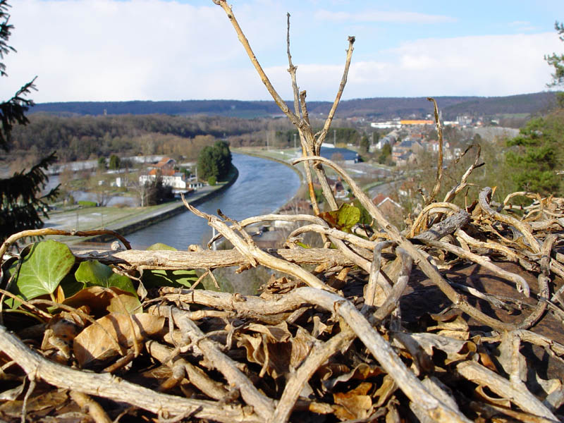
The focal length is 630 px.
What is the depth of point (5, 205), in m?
0.820
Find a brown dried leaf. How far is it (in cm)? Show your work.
Location: (115, 330)
Endpoints: (74, 351), (162, 317)
Apparent size = √((162 - 74)² + (351 - 317)²) = 94 px
Physical size ≈ 8.3 cm
Distance = focal length × physical size / apparent size = 630 × 8.3 / 94 = 55.6 cm
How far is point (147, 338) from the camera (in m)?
0.554
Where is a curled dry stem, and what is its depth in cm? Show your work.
Location: (411, 250)
Endpoints: (303, 157), (512, 328)
Apparent size = √((512 - 303)² + (328 - 157)²) = 270 px
Physical size ≈ 23.7 cm
Distance = focal length × physical size / apparent size = 630 × 23.7 / 270 = 55.3 cm
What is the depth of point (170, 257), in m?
0.561
